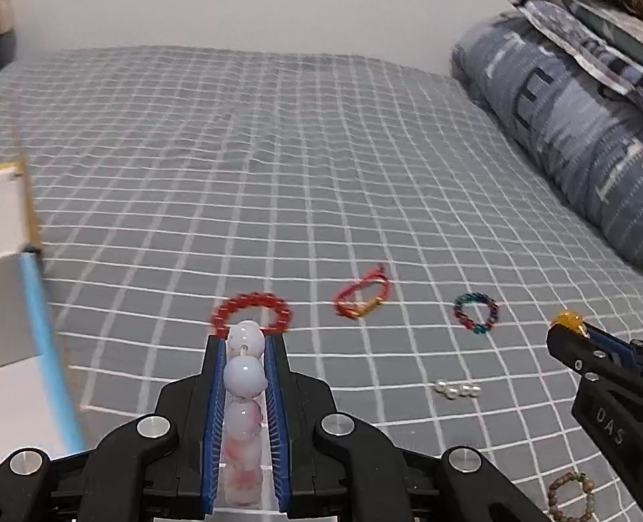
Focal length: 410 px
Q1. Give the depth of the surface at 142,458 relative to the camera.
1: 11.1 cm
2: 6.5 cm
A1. 2: 6.5 cm

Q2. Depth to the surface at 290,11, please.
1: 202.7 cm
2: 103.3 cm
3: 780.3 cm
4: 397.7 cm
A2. 2: 103.3 cm

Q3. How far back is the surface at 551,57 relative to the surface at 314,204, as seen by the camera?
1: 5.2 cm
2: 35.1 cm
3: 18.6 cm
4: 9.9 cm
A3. 3: 18.6 cm

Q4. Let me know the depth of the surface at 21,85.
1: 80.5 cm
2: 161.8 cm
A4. 1: 80.5 cm

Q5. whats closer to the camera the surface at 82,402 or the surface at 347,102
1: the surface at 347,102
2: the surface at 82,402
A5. 2: the surface at 82,402

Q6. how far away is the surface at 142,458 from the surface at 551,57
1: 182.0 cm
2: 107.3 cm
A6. 2: 107.3 cm

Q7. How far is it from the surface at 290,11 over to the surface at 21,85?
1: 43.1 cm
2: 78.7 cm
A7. 2: 78.7 cm

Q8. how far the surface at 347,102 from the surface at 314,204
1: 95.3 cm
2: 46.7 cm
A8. 2: 46.7 cm

